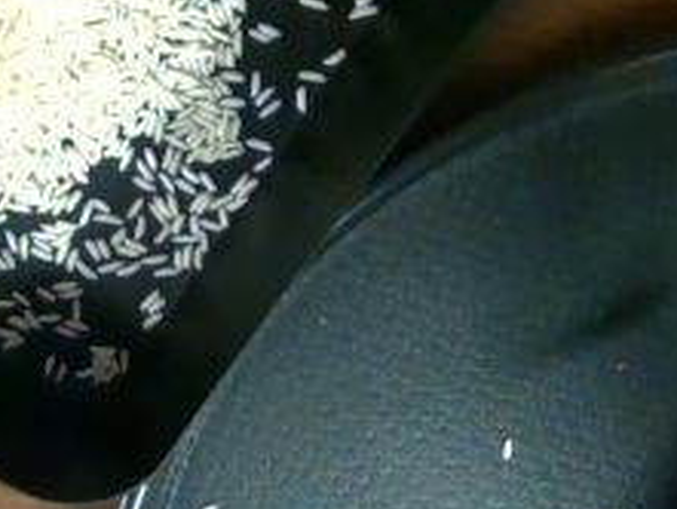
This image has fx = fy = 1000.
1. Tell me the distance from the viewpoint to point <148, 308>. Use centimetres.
22.7 centimetres
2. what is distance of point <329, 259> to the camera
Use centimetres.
25.5 centimetres
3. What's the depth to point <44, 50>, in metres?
0.201 metres
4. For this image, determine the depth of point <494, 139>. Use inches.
9.9 inches
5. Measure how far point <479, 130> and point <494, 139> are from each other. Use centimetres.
1.2 centimetres
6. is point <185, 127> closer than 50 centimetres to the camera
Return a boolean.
True
